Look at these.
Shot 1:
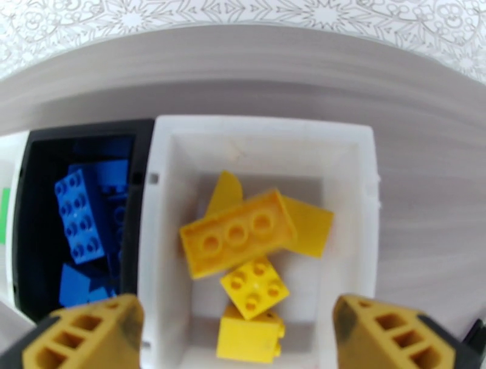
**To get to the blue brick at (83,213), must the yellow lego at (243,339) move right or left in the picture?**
left

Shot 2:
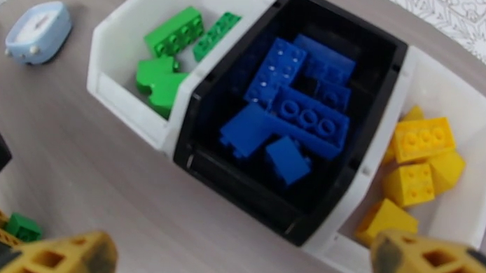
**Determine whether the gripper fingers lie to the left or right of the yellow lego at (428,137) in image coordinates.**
left

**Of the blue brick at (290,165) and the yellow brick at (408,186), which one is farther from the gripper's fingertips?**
yellow brick

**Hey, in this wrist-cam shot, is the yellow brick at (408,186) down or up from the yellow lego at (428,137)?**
down

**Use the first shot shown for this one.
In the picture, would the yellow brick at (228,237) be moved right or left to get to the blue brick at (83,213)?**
left

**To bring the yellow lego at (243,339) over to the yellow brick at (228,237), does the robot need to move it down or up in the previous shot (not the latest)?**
up

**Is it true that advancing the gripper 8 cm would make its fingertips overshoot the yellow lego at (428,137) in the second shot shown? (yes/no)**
no

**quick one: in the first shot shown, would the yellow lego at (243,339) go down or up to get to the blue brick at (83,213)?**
up

